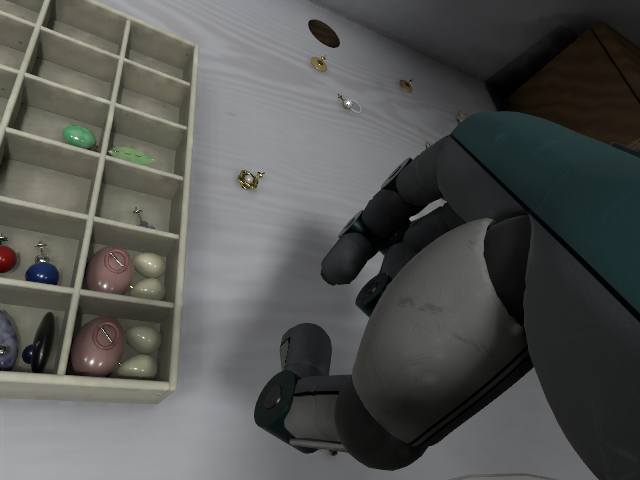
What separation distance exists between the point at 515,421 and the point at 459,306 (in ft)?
0.924

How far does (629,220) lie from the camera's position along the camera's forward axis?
64mm

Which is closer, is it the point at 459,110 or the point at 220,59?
the point at 220,59

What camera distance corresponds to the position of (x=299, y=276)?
0.279 meters

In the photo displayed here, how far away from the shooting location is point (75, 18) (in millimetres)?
268

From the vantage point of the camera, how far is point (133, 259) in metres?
0.216

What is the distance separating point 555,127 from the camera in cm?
10.5

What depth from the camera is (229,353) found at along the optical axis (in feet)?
0.759

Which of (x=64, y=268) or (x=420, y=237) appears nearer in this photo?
(x=420, y=237)

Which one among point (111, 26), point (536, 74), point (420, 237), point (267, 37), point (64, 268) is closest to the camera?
point (420, 237)

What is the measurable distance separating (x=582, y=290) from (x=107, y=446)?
0.184 m

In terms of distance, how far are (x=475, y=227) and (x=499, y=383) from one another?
0.028m

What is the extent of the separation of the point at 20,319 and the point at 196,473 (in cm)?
9.4

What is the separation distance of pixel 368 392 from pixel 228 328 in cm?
15.2

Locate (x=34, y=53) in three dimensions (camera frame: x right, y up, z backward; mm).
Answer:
(-140, 92, -234)

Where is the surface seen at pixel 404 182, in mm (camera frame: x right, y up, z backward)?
(29, 20, -164)

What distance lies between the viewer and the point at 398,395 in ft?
0.301

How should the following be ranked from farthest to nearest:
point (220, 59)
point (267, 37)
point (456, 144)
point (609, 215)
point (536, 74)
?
1. point (536, 74)
2. point (267, 37)
3. point (220, 59)
4. point (456, 144)
5. point (609, 215)

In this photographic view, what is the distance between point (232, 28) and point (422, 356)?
1.116 feet

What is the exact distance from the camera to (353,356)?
0.272 m

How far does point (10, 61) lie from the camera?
240 millimetres

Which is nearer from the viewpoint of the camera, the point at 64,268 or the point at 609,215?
the point at 609,215

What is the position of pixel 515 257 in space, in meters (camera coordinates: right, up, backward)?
(0.033, -0.003, -0.080)
